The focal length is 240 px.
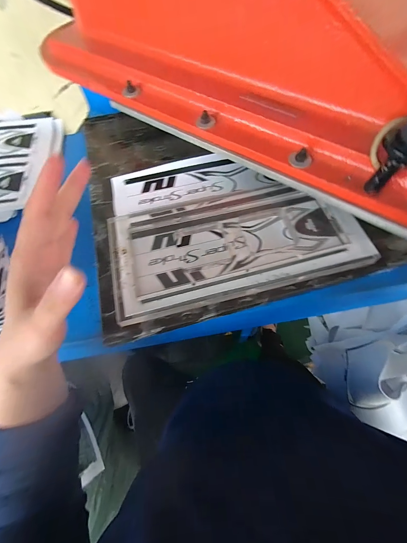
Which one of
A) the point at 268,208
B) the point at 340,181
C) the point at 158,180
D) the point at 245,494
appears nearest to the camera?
the point at 340,181

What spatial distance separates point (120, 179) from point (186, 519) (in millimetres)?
577

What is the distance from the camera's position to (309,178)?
30.9cm

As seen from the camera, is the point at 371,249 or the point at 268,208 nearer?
the point at 371,249

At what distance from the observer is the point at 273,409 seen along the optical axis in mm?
506

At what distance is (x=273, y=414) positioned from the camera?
1.640ft

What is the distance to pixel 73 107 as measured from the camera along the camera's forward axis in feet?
3.176

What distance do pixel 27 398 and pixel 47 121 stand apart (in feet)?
1.785

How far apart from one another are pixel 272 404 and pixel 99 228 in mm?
485

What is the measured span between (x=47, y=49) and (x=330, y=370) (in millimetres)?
845

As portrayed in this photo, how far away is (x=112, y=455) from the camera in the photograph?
0.761 metres

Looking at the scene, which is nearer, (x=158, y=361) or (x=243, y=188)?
(x=243, y=188)

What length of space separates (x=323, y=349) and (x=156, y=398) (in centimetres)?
54.0

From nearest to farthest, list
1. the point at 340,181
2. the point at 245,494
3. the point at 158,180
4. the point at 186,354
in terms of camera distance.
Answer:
1. the point at 340,181
2. the point at 158,180
3. the point at 245,494
4. the point at 186,354

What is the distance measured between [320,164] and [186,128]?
0.657ft

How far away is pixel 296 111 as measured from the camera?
32.5cm

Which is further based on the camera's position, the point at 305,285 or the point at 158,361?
the point at 158,361

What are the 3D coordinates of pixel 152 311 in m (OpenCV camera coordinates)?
(-0.060, 0.047, 0.286)

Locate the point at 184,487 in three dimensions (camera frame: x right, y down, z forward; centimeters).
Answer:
(-3.5, 38.7, 43.3)

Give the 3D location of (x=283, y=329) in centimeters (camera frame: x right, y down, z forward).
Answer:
(41.6, 30.1, 125.1)

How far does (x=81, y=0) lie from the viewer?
43.8 cm

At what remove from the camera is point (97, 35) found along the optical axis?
0.460 metres

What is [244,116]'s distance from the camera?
34.6 centimetres
